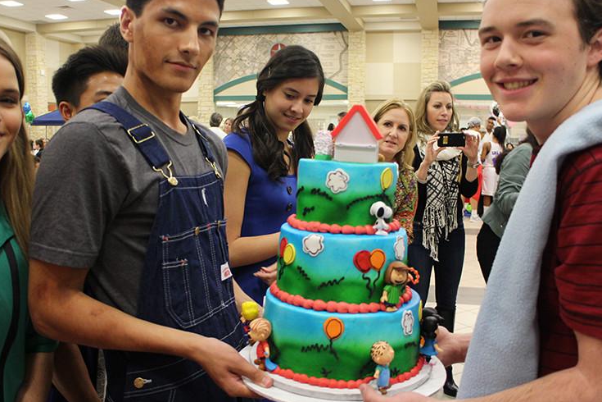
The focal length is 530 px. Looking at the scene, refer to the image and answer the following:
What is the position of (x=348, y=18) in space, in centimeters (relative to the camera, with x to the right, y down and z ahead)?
(130, -498, 1463)

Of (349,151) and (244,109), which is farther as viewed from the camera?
(244,109)

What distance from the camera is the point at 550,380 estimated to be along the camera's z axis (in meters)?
1.00

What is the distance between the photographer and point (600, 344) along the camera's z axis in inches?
36.2

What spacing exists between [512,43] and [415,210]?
2.42 metres

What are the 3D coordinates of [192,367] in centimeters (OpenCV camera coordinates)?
(-29, 45, 144)

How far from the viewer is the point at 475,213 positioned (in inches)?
490

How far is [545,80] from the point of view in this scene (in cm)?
112

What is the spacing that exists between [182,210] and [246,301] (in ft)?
1.87

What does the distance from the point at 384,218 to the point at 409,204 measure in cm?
187

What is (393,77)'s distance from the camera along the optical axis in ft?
53.0

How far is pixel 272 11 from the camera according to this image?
589 inches

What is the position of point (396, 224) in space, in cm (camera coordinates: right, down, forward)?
(31, 7, 170)

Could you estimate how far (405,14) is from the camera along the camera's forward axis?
564 inches

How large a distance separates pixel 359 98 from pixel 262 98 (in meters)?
14.1

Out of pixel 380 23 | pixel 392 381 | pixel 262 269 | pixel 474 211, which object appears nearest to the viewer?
pixel 392 381

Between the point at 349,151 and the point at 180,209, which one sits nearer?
the point at 180,209

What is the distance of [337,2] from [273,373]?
12.5 m

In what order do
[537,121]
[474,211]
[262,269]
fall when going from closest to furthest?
[537,121] → [262,269] → [474,211]

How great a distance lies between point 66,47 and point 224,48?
5963 mm

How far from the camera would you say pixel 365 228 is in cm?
159

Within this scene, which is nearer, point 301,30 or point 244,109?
point 244,109

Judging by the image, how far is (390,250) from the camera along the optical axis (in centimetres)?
158
